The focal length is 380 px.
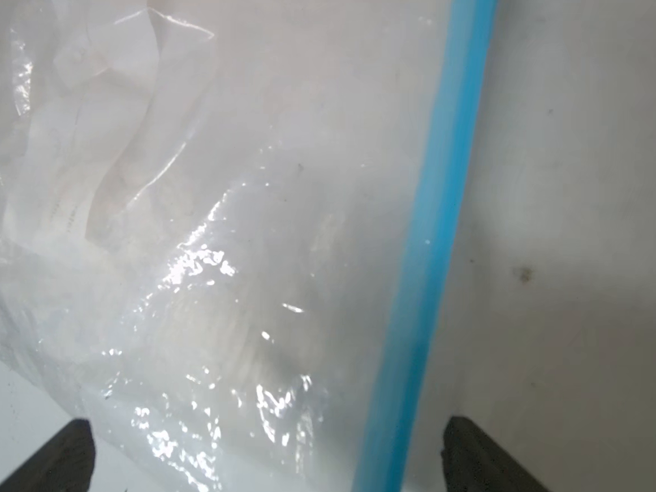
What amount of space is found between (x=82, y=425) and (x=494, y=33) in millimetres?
147

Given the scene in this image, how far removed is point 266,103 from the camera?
0.432 feet

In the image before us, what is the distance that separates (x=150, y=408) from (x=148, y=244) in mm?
63

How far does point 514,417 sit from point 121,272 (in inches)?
5.69

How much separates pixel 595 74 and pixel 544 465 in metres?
0.099

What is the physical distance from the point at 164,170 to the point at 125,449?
0.110m

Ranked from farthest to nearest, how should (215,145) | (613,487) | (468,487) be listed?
(215,145)
(613,487)
(468,487)

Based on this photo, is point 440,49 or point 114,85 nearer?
point 440,49

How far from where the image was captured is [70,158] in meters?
0.156

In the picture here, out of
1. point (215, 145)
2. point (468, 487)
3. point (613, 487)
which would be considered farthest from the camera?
point (215, 145)

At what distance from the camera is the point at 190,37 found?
13.9 cm

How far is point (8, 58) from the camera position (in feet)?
0.552

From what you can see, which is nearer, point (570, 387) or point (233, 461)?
point (570, 387)

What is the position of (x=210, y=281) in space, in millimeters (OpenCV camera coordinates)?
(-45, 12, 139)

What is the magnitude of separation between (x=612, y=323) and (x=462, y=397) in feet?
0.138

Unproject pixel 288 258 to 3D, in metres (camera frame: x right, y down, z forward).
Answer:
(-0.014, 0.004, 0.132)

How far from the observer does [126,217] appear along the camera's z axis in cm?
14.7

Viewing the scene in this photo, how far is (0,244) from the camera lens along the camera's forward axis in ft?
0.562

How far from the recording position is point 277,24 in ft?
0.427

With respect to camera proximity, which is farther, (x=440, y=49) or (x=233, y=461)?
(x=233, y=461)

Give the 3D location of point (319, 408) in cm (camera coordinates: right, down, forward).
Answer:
(-0.4, 5.1, 13.2)

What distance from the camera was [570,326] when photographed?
115 mm

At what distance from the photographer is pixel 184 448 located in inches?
5.72
